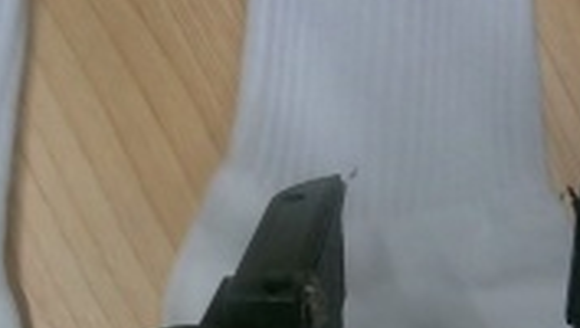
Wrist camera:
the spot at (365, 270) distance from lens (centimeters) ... 15.7
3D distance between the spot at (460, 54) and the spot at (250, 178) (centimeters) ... 5.9
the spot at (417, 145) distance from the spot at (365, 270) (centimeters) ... 3.2
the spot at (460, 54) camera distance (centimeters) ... 17.2
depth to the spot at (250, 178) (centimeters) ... 16.4
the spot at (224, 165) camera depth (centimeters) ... 16.6
